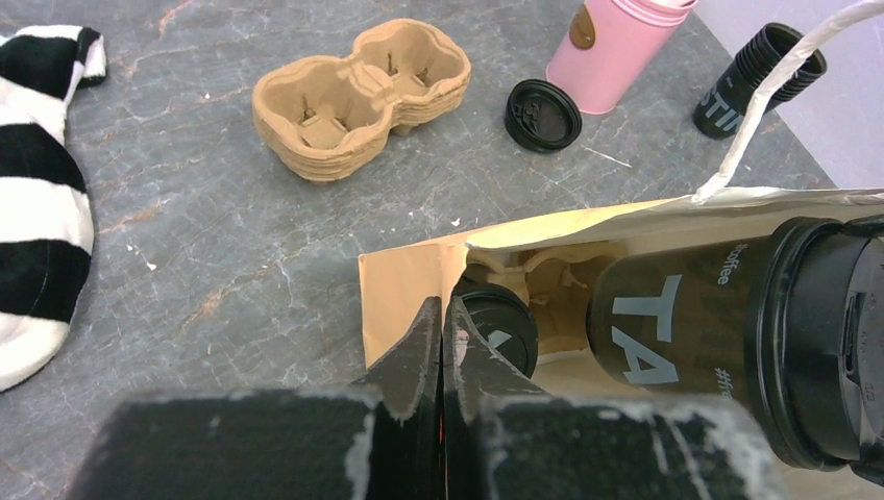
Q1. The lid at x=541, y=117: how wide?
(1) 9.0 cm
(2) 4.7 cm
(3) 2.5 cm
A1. (1)

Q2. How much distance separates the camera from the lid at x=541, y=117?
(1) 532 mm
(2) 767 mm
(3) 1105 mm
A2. (1)

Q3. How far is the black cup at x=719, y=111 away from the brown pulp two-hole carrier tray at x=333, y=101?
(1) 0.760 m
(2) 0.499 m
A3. (2)

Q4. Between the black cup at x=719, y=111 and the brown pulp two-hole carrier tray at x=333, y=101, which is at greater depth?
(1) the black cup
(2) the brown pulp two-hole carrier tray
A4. (1)

